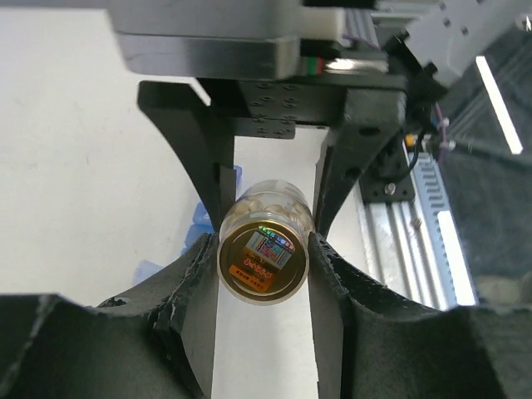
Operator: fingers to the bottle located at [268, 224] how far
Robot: The gap is 18 millimeters.
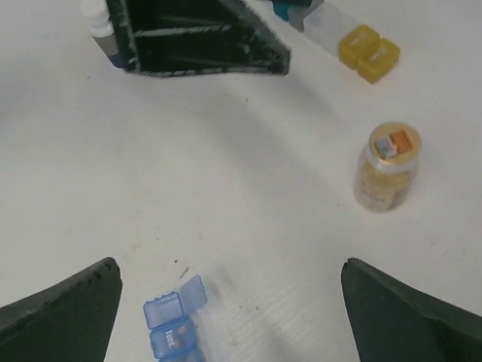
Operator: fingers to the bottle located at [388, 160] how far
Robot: The gap is 197 millimeters.
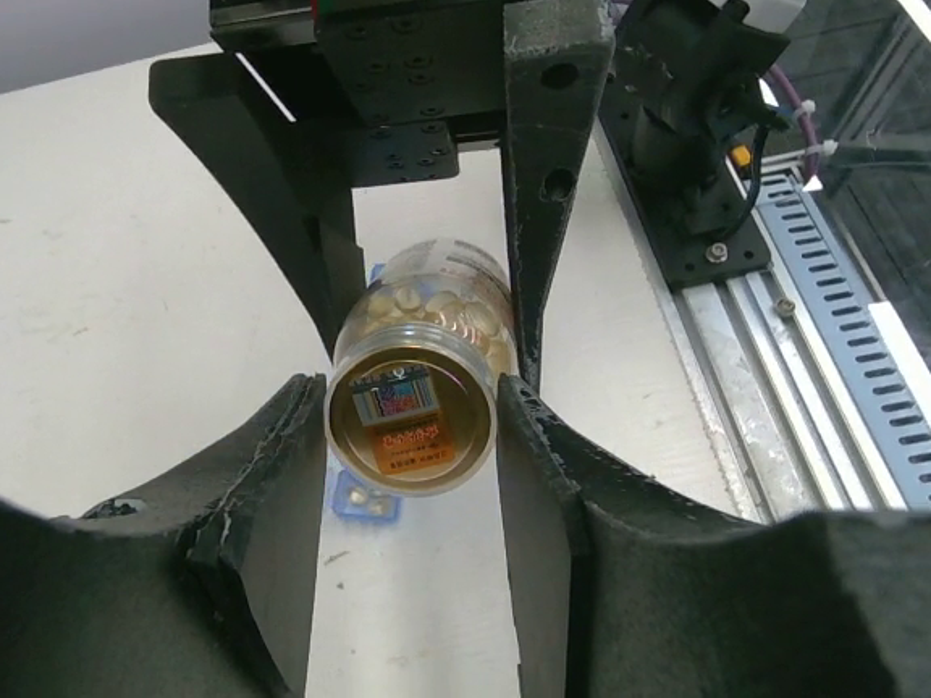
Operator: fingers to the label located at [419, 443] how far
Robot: The gap is 12 millimeters.
